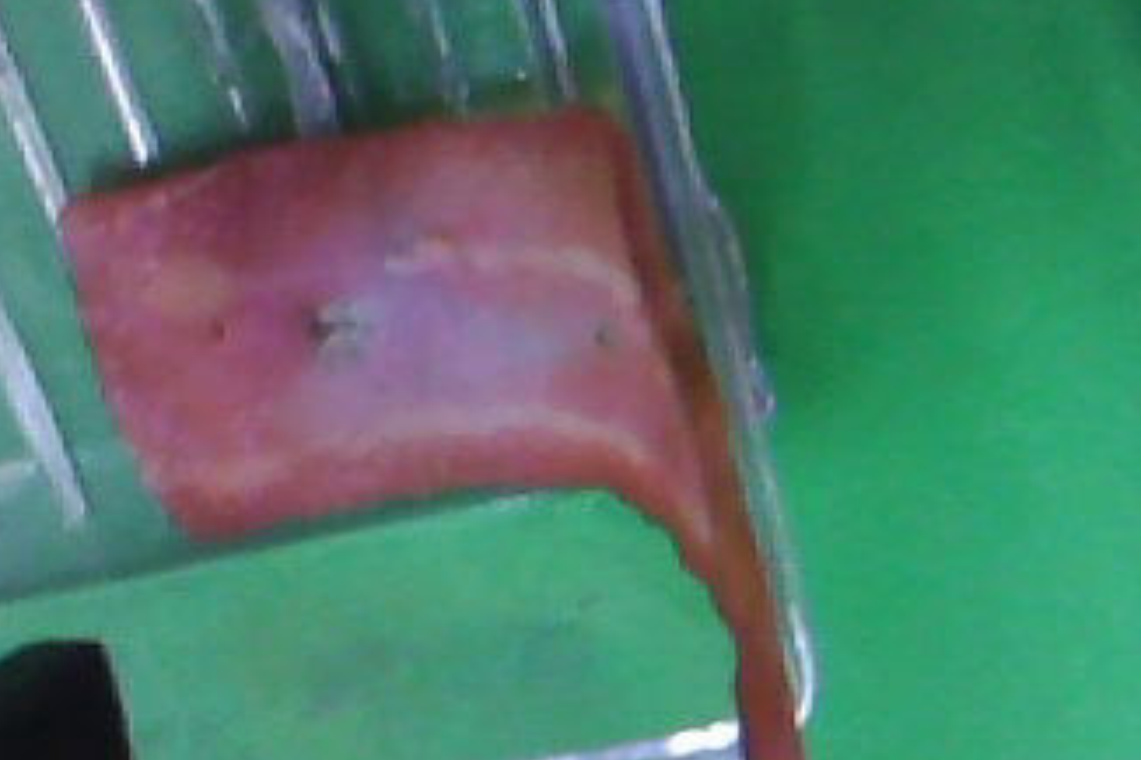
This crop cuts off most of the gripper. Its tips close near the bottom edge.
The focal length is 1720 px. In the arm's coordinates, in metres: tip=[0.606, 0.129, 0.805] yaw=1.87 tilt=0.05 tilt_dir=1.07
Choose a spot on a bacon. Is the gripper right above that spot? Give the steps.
Bacon: pixel (432, 306)
Going straight down, the gripper lands at: (789, 316)
Gap right in the image ≈ -0.038 m
Gap up in the image ≈ 0.003 m
Image right, in the arm's axes = (cos(yaw), sin(yaw)) = (cos(1.87), sin(1.87)) = (-0.295, 0.956)
Image up, in the arm's axes = (-sin(yaw), cos(yaw)) = (-0.956, -0.295)
Move = gap right × image right + gap up × image up = -0.038 × (-0.295, 0.956) + 0.003 × (-0.956, -0.295) = (0.008, -0.037) m
New position = tip + move = (0.606, 0.129) + (0.008, -0.037) = (0.614, 0.092) m
Length of the move = √(0.008² + (-0.037)²) = 0.038 m
Lined up (within 0.02 m)? 0.038 ≥ 0.02, so no
